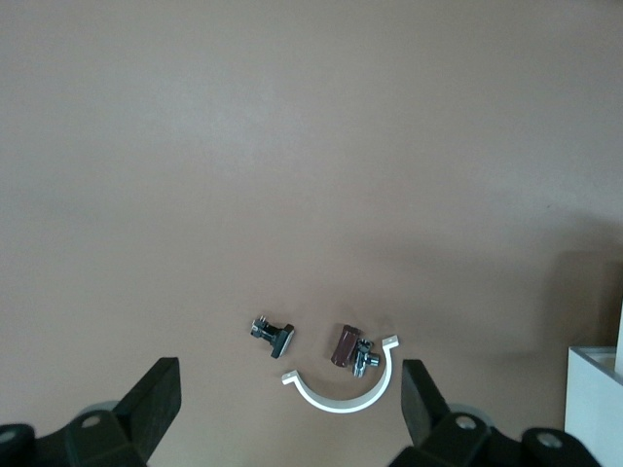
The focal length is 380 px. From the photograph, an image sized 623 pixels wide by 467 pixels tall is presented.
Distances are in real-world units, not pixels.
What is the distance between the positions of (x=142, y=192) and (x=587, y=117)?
26.92 inches

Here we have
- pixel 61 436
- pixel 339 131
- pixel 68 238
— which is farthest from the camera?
pixel 68 238

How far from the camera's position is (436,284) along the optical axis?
59.5 cm

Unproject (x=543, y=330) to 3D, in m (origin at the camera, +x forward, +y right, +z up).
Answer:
(0.596, 0.365, -0.147)

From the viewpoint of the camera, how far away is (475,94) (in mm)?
550

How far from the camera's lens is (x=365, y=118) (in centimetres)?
56.5

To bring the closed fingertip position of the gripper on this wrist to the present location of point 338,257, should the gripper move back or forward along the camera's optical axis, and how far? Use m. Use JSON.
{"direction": "forward", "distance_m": 0.435}

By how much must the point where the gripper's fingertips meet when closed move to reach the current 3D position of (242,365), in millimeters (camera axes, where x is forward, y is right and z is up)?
(471, -111, -153)

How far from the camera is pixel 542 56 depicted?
537 mm

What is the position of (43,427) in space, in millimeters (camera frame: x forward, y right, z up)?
(675, -489, -342)

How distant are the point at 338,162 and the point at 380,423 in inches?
17.30

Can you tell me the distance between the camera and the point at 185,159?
590 mm

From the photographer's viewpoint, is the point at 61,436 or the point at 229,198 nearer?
the point at 61,436

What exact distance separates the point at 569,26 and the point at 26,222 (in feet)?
2.91

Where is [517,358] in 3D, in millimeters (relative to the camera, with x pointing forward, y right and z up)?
(605, 328, -195)

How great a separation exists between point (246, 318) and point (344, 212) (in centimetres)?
23.7

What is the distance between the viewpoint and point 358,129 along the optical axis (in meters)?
0.57

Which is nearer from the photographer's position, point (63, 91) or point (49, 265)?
point (63, 91)

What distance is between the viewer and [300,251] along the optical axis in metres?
0.60

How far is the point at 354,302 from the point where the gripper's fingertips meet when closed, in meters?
0.45

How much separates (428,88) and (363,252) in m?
0.26

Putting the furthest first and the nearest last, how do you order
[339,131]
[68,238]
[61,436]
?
[68,238] → [339,131] → [61,436]

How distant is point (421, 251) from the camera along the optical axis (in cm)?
58.9

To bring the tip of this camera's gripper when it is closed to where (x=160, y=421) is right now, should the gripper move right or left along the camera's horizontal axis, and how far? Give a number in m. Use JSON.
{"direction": "left", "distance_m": 0.045}

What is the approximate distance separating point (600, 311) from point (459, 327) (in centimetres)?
21.8

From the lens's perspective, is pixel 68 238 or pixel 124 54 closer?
pixel 124 54

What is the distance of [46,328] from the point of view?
64.7 cm
